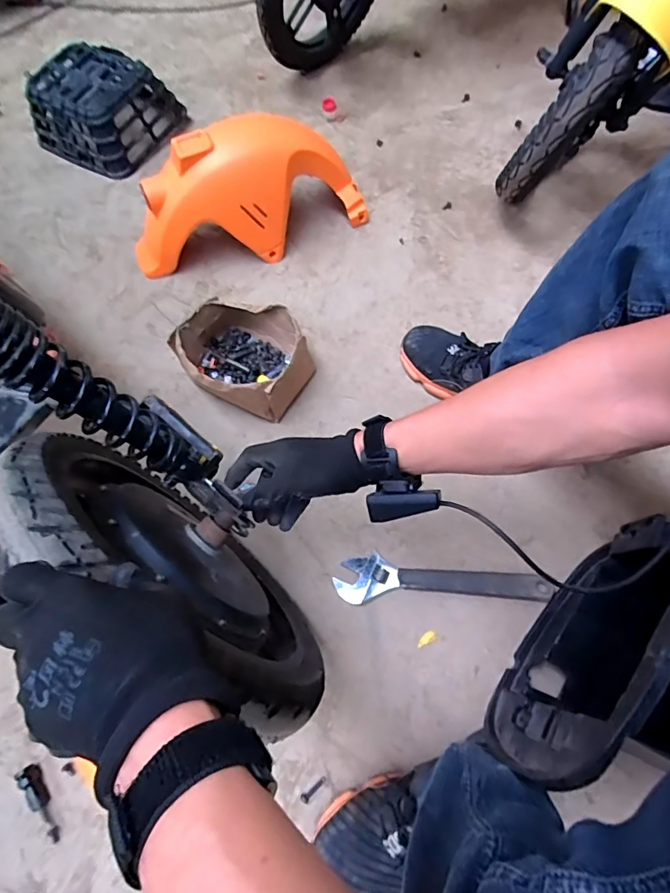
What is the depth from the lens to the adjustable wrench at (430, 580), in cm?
63.8
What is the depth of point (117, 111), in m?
1.012
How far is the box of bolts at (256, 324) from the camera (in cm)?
77.9
